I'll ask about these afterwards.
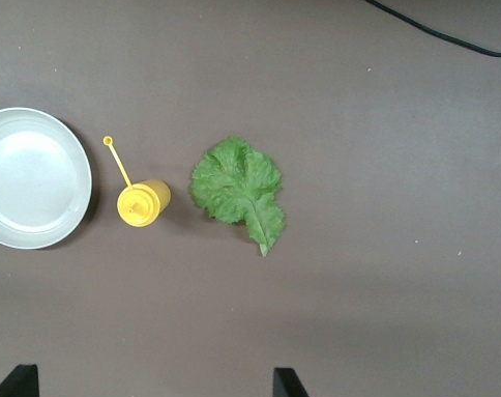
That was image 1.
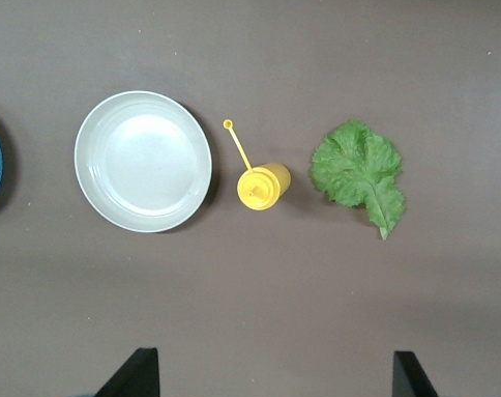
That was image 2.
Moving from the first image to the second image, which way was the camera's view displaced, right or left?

left

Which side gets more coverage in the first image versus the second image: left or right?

right

